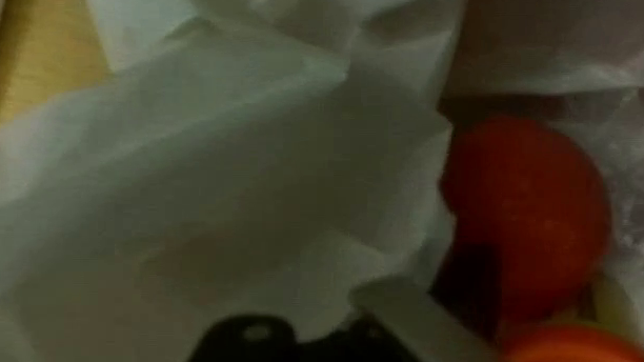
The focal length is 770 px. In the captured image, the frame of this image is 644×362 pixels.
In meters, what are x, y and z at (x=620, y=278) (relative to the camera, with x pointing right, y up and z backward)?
(0.078, -0.026, -0.193)

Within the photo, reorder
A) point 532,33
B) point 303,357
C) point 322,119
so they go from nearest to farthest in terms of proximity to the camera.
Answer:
1. point 303,357
2. point 322,119
3. point 532,33

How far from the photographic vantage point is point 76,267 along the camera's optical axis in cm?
13.9

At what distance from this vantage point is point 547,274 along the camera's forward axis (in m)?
0.161

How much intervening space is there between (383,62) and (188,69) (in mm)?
37

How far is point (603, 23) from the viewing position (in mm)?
175

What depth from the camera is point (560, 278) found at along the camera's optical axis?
0.531 feet

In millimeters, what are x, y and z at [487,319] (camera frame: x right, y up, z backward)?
(26, -22, -120)

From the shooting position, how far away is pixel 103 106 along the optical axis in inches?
5.63

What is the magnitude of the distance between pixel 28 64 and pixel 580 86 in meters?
0.153

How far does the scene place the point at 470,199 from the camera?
167 mm

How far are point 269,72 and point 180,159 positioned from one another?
0.071ft

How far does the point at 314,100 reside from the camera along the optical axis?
0.143 m

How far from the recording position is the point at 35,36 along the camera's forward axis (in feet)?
0.753

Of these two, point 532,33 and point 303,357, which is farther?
point 532,33

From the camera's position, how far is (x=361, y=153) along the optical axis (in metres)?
0.151

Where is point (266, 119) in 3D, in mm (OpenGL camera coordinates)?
(-9, 11, -142)

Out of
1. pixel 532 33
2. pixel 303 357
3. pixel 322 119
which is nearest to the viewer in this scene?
pixel 303 357

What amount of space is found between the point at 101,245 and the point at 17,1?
0.115 m

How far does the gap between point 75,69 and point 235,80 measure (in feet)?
0.336

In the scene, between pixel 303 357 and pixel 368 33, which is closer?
pixel 303 357

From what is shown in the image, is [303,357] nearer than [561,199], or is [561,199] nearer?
[303,357]
